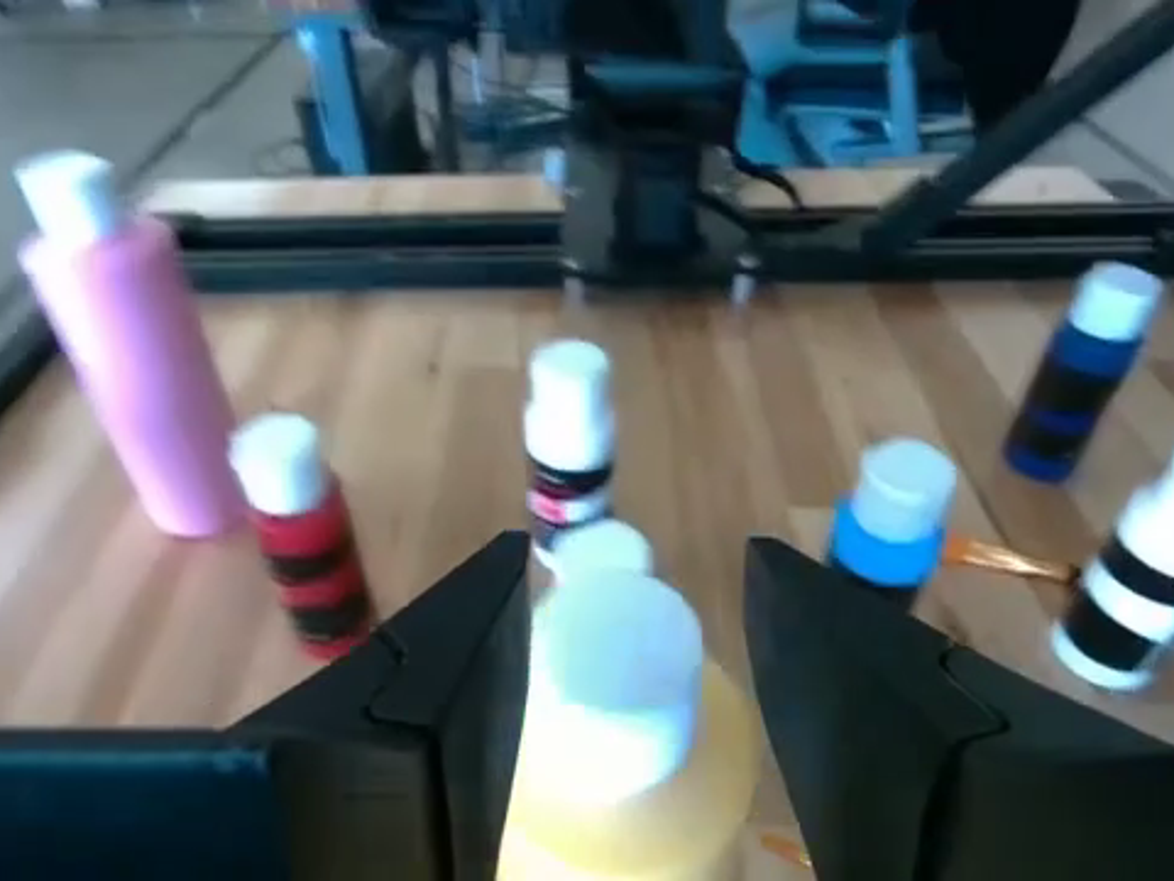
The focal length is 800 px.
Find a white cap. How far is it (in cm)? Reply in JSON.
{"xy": [62, 179], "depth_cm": 26.6}
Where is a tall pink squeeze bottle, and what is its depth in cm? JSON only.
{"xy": [101, 255], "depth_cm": 27.5}
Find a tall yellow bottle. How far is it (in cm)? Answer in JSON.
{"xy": [639, 759], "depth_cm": 11.8}
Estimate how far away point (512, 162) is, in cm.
241.5
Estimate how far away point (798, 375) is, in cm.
44.4
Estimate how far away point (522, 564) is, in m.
0.095
